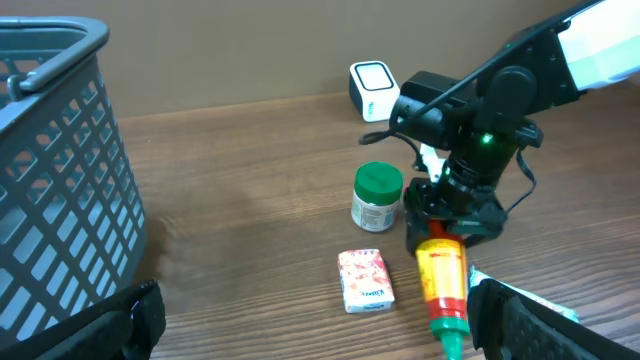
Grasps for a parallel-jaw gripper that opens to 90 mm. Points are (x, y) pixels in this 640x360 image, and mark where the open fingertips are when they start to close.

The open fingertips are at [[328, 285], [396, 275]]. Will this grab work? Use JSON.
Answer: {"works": true}

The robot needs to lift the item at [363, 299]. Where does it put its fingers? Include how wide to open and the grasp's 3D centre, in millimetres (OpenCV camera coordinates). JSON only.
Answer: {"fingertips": [[332, 286], [393, 280]], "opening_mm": 79, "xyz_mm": [53, 130, 411]}

